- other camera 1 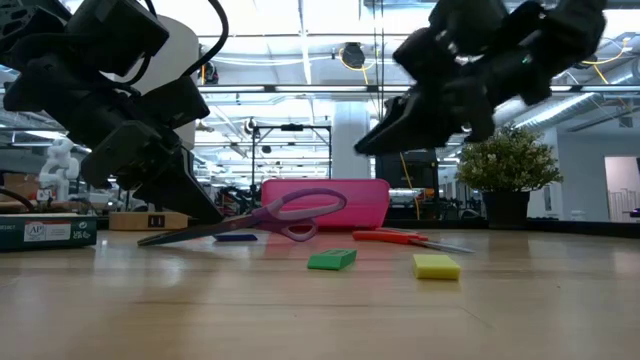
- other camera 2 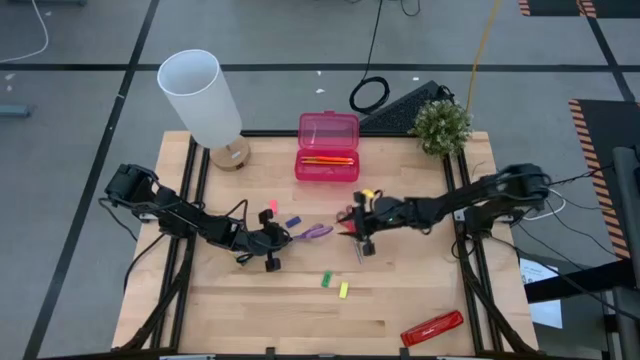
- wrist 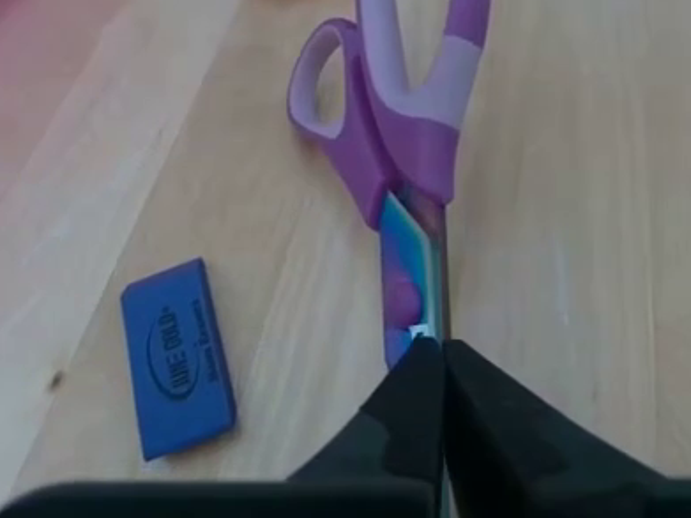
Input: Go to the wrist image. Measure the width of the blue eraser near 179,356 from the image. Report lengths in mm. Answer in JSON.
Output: {"estimate_mm": 22}
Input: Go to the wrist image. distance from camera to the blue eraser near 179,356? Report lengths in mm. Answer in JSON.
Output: {"estimate_mm": 134}
